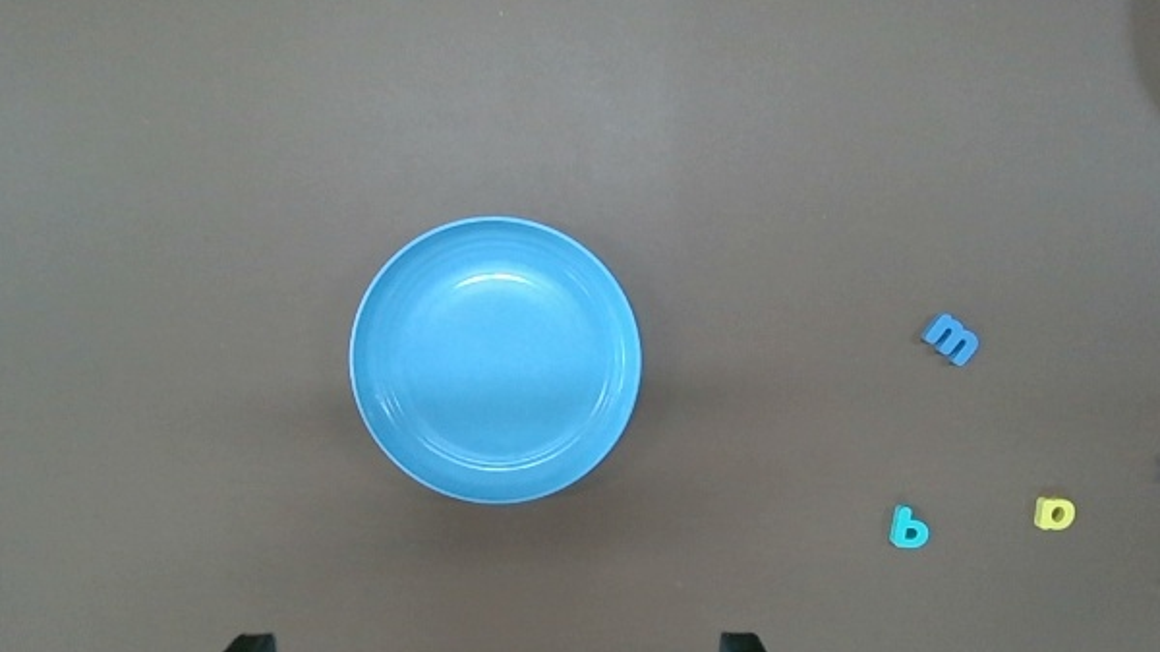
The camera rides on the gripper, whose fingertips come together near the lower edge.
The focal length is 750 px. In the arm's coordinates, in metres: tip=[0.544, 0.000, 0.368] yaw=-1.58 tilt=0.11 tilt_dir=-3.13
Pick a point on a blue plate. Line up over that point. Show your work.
Blue plate: at (495, 339)
Going straight down, the gripper lands at: (531, 350)
Offset right in the picture ≈ -0.025 m
Offset up in the picture ≈ 0.008 m
Picture right, in the arm's axes = (cos(yaw), sin(yaw)) = (cos(-1.58), sin(-1.58)) = (-0.009, -1.000)
Picture up, in the arm's axes = (-sin(yaw), cos(yaw)) = (1.000, -0.009)
Move = offset right × picture right + offset up × picture up = -0.025 × (-0.009, -1.000) + 0.008 × (1.000, -0.009) = (0.008, 0.025) m
Goal = tip + move = (0.544, 0.000) + (0.008, 0.025) = (0.552, 0.025) m
Distance to move = √(0.008² + 0.025²) = 0.026 m
Lined up to begin with (within 0.02 m)? 0.026 ≥ 0.02, so no
